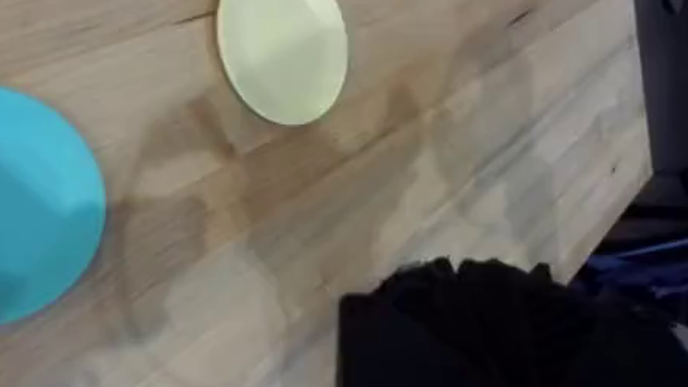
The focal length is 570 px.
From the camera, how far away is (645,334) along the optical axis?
0.152 meters

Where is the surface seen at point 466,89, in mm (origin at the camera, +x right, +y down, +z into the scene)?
(121, -102, 571)

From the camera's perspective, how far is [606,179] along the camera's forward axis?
0.824 m

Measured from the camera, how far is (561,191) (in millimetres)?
725

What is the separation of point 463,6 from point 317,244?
0.289 meters

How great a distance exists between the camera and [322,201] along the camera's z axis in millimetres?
435

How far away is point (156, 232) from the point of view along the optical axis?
338mm

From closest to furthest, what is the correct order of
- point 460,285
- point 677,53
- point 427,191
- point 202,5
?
point 460,285
point 202,5
point 427,191
point 677,53

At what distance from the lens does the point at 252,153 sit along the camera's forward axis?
38.8 cm

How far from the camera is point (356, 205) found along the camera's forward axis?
46.1 cm

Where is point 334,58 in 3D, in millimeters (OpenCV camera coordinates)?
(-7, -102, 438)

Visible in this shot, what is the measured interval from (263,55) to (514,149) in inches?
13.87

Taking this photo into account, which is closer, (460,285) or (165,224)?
(460,285)

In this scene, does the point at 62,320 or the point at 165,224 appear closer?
the point at 62,320

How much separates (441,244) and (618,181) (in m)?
0.447

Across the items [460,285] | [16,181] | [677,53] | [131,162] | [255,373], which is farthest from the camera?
[677,53]

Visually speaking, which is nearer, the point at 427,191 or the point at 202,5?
the point at 202,5

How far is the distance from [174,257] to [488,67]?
394 millimetres

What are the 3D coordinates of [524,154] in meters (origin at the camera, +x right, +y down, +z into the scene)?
(0.204, -0.043, 0.655)

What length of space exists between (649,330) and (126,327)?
27.5cm

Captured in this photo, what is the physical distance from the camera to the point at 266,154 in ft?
1.303

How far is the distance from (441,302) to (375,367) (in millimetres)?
36

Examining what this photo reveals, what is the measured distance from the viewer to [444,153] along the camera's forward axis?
547mm
